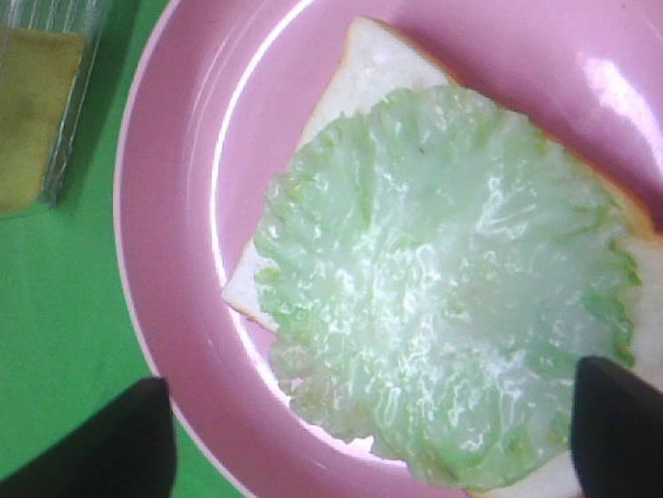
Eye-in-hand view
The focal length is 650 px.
> How far into the scene is the point at x=102, y=121, counting from the camera? Roughly is fine.
280 mm
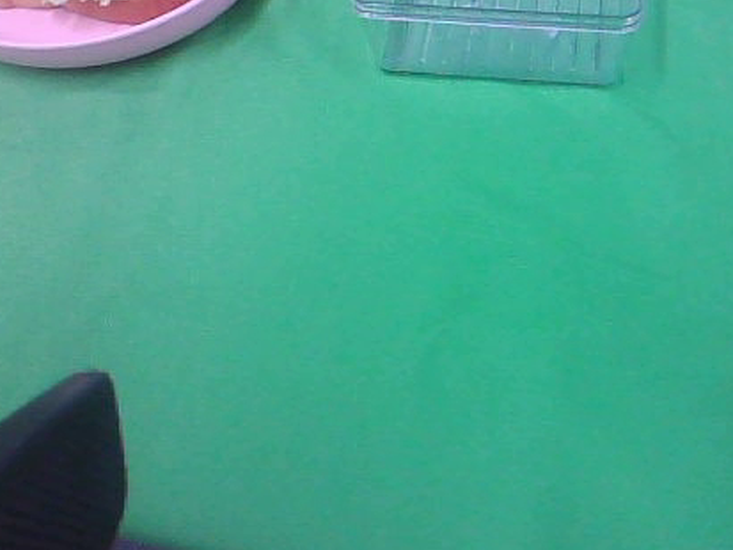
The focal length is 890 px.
> How far into the scene is the point at x=22, y=78, counting from the camera? Roughly is fine.
451 mm
